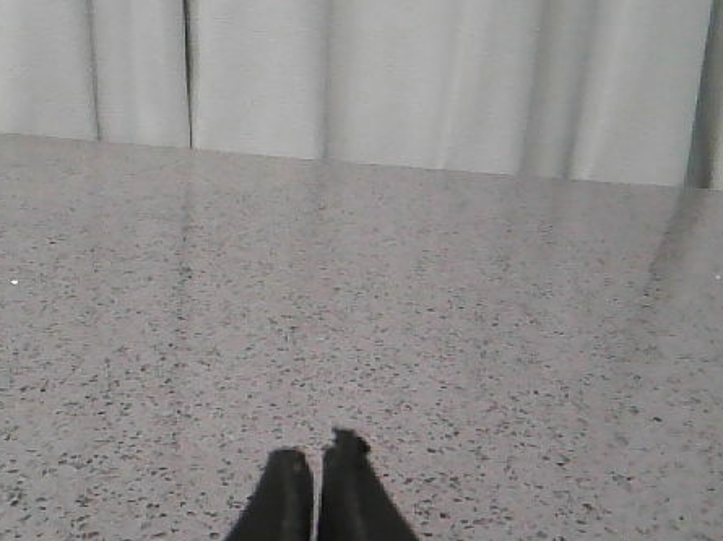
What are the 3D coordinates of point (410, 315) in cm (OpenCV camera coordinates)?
(2.4, 2.2, 38.9)

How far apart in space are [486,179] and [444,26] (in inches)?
4.70

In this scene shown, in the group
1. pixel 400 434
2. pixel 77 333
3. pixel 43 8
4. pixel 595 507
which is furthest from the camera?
pixel 43 8

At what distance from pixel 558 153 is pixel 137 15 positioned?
1.127 feet

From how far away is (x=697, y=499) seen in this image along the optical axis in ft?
0.910

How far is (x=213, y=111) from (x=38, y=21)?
14.0 centimetres

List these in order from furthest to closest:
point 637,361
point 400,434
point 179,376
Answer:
point 637,361 → point 179,376 → point 400,434

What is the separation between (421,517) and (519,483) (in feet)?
0.134

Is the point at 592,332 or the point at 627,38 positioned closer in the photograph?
the point at 592,332

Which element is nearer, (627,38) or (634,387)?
(634,387)

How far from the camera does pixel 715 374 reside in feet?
1.196

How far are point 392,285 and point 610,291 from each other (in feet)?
0.394

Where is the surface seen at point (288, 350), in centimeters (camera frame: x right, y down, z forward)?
(-3.2, 3.4, 34.4)

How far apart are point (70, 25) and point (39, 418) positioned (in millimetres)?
396

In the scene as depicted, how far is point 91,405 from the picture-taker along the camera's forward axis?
0.289 metres

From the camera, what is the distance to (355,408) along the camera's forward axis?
1.003 ft

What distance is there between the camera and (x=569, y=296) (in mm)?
431

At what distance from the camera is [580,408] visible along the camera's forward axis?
0.325m

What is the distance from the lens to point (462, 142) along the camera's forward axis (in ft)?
2.086

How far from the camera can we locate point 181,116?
0.616m

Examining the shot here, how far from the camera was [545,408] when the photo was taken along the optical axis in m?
0.322

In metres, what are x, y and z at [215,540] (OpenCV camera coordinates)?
(-0.043, 0.079, 0.232)

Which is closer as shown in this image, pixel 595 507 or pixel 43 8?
pixel 595 507
